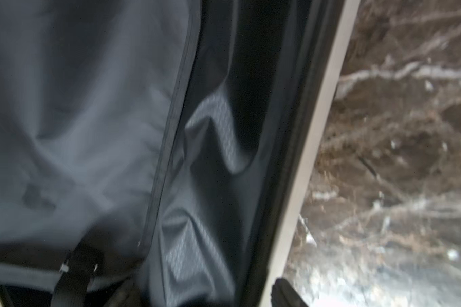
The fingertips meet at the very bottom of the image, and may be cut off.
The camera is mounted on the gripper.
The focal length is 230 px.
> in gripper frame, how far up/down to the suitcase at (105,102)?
4.4 cm up
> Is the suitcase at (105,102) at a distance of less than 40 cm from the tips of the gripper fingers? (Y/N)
Y
